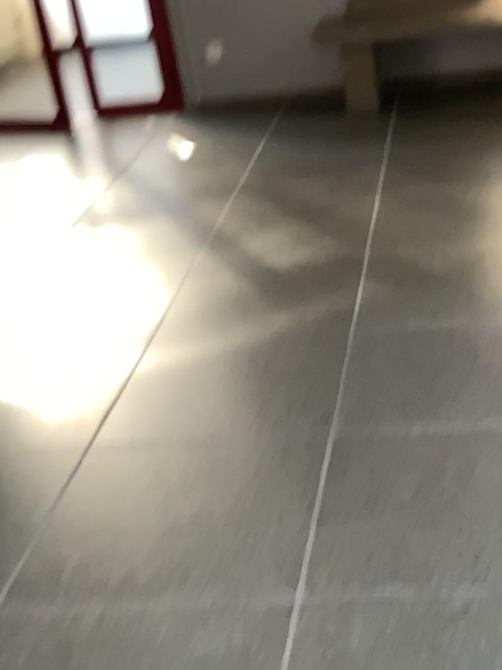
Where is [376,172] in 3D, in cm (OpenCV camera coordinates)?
(60, -77, 500)

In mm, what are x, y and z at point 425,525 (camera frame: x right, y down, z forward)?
(401, 439, 2355)

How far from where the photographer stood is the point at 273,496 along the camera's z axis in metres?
2.57

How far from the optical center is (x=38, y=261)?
177 inches

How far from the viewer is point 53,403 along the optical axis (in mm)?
3251

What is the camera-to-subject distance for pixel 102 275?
4.23m

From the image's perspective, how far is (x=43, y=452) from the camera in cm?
298

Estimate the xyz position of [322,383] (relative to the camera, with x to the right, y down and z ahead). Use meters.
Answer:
(0.21, 0.14, 3.08)

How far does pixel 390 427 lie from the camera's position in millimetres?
2785

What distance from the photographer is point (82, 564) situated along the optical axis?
8.02ft

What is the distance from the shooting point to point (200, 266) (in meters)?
4.18

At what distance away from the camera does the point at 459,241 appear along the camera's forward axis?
13.1 ft
